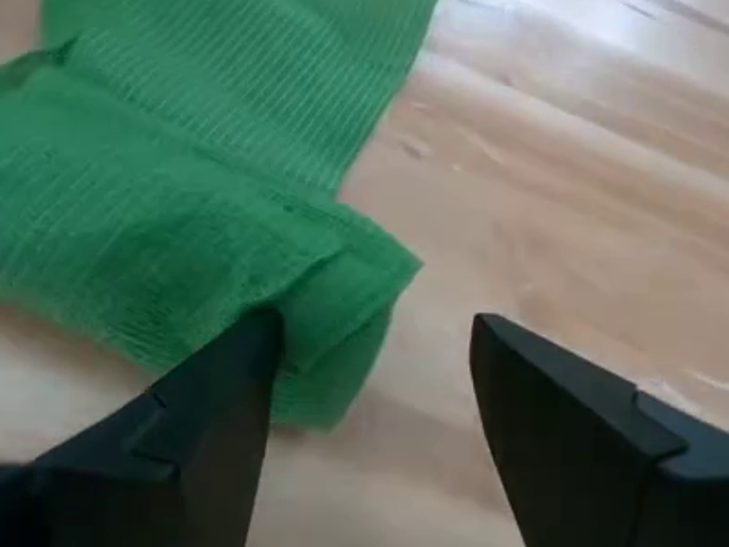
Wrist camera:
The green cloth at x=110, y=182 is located 6.3 cm from the end effector's fingertips.
